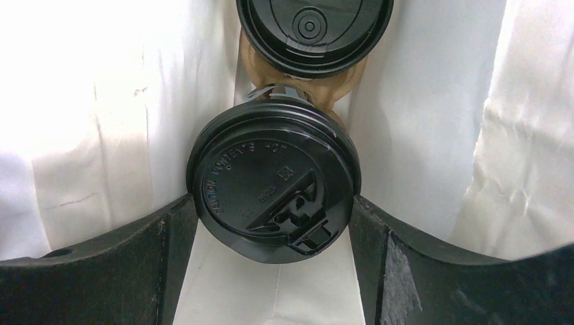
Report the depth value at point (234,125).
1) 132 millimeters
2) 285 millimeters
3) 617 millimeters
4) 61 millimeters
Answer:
1)
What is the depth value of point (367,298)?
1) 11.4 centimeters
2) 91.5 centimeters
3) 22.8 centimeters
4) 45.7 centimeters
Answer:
1)
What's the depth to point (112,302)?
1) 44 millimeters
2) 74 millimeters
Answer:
2)
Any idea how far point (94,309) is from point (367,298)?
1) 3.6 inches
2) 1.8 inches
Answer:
1)
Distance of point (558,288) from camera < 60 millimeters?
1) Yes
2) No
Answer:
1)
